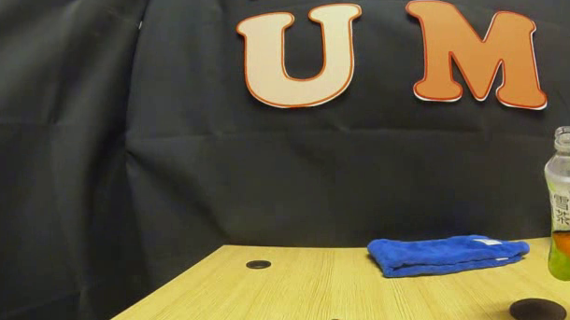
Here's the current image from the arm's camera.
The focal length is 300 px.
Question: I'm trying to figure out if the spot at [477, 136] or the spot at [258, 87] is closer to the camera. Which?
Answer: The spot at [477, 136].

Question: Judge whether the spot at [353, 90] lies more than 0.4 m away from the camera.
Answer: Yes.

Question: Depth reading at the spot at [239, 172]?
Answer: Roughly 0.732 m.

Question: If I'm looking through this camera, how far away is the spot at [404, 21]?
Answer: Roughly 0.612 m.

